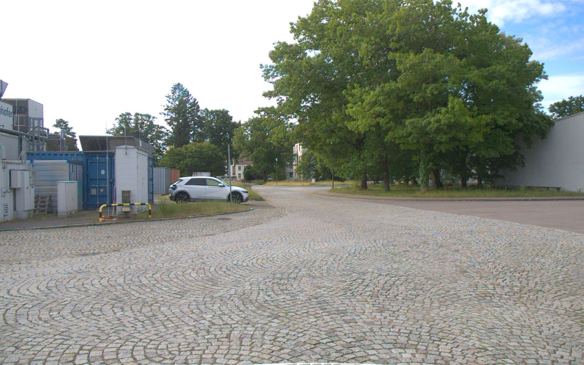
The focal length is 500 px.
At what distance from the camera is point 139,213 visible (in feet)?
63.6

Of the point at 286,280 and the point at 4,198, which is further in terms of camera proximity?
the point at 4,198

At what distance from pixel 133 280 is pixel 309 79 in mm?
35911

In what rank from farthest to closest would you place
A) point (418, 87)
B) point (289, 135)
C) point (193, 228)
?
point (289, 135) > point (418, 87) > point (193, 228)

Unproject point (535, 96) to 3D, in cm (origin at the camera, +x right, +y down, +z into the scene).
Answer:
(2161, -729, 4386)

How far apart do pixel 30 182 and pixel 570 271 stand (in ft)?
58.7

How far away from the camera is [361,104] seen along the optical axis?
3332 cm

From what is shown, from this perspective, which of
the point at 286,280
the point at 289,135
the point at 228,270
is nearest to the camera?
the point at 286,280

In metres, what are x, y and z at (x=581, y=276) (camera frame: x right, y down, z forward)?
(4.67, 1.44, 8.00)

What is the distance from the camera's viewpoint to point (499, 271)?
8409 mm

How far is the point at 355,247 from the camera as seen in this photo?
10647 mm

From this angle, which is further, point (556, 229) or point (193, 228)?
point (193, 228)

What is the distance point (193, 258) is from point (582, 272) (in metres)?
6.96

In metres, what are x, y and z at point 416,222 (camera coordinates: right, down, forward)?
(4.12, 1.25, 16.42)

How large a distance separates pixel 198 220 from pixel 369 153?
21941 mm

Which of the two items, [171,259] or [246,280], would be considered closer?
[246,280]

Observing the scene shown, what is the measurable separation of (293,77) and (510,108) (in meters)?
17.6

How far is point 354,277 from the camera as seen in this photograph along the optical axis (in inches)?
304

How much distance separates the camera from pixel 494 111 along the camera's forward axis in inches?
1463

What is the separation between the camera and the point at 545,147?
37759 millimetres

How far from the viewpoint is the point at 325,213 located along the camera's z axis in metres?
22.0

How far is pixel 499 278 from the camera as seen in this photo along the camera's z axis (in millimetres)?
7847

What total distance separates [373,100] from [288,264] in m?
25.3
